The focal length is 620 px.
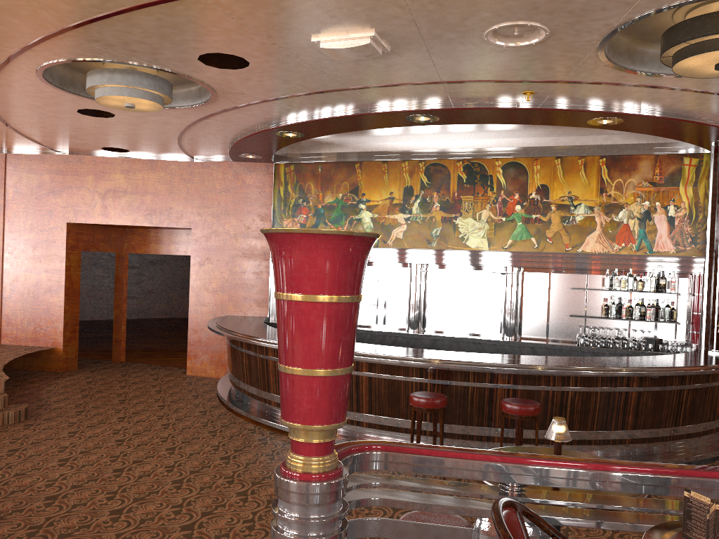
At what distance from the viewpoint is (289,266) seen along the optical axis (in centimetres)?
188

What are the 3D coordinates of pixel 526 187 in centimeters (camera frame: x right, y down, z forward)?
(235, -128, 876)

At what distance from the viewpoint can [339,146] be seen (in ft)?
31.8

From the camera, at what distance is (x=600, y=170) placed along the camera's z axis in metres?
8.41

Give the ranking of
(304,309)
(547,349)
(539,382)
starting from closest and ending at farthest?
(304,309), (539,382), (547,349)

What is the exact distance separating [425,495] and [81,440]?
17.4ft

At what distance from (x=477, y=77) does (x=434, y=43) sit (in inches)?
35.3

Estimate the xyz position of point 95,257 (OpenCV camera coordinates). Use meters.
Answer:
(-8.13, -0.62, 19.20)

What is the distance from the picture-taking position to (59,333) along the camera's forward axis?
33.4 feet

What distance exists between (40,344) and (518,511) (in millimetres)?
10039

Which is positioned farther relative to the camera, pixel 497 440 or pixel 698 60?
pixel 497 440

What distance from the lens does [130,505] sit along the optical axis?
4.82 metres

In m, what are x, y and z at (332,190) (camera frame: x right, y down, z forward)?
(-0.43, -1.38, 9.79)

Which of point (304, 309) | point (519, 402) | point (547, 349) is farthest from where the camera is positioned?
point (547, 349)

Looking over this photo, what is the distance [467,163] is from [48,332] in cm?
725

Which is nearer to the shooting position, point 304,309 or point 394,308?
point 304,309

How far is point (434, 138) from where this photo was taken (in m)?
8.97

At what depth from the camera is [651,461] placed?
6.20m

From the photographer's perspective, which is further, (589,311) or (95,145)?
(95,145)

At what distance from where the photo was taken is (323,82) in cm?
574

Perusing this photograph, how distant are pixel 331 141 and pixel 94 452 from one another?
552 centimetres

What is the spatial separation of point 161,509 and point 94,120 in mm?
5087

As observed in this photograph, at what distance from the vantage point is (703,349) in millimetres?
7832
